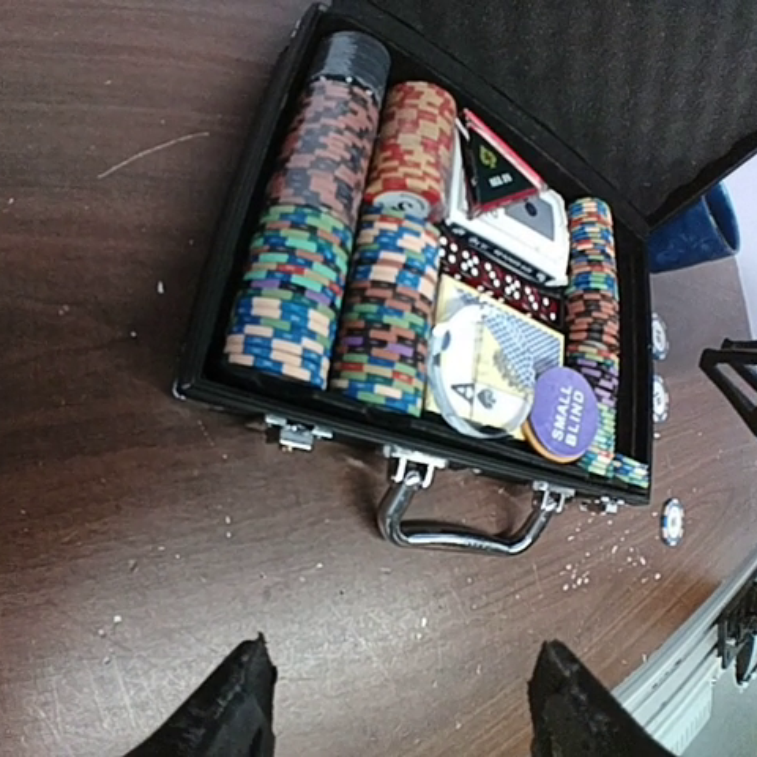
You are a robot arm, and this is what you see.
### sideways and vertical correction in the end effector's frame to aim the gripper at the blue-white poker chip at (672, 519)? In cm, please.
right 23.0; down 17.6

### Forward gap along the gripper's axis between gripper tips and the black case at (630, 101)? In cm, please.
27.5

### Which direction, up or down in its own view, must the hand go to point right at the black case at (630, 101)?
up

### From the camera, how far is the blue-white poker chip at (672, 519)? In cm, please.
40.2

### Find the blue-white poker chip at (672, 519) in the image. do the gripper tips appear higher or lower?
lower

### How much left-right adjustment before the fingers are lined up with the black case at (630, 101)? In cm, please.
right 14.6

